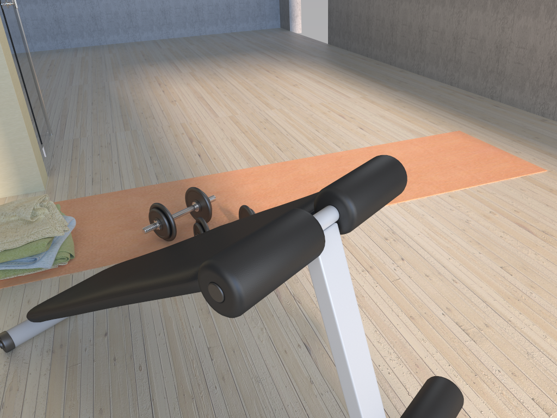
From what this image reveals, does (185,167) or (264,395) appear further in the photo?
(185,167)

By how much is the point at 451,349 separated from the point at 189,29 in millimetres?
7068

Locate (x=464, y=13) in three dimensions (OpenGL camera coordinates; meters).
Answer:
(1.48, 1.56, -3.84)

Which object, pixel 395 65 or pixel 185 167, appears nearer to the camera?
pixel 185 167

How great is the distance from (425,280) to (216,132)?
202cm

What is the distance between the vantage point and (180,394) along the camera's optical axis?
135 centimetres

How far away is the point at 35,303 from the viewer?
1745mm

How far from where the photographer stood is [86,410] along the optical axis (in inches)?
51.8

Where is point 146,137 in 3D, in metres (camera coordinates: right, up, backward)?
(-0.91, 0.49, -3.31)

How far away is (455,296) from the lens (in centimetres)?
167

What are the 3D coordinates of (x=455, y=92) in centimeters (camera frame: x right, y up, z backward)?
(145, 95, -395)

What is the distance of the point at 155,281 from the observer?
811mm

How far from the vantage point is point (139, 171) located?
2.80 meters

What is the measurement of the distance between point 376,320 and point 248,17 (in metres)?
7.03

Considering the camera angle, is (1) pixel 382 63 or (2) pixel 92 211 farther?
(1) pixel 382 63

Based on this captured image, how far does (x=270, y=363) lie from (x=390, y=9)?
14.2 ft

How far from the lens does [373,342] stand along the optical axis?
1.49 metres

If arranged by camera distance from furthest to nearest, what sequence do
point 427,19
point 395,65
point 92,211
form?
point 395,65
point 427,19
point 92,211

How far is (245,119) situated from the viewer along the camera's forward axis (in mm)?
3581

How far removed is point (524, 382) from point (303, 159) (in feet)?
5.81

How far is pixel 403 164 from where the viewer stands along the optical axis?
2700 millimetres

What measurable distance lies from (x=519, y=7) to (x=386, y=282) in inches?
103

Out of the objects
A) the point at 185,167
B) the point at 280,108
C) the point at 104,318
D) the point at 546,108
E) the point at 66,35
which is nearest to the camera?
the point at 104,318
